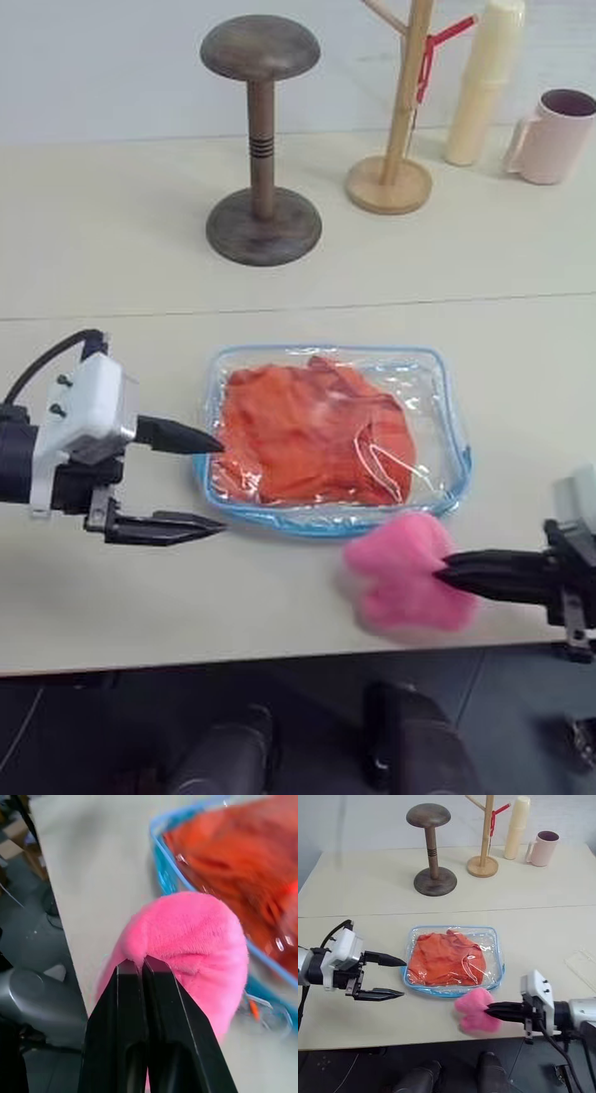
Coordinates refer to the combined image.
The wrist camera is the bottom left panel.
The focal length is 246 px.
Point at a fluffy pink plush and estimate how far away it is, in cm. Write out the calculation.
Pixel: (195, 944)
Opposite edges: (114, 948), (246, 974)
Size in pixels = sqrt((246 - 114)^2 + (974 - 948)^2) = 135 px
Physical size: about 5.9 cm
Distance = focal length * physical size / size in pixels = 246 * 5.9 / 135 = 10.8 cm
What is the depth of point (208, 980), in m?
0.101
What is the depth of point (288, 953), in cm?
15.5
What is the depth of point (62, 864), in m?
0.360
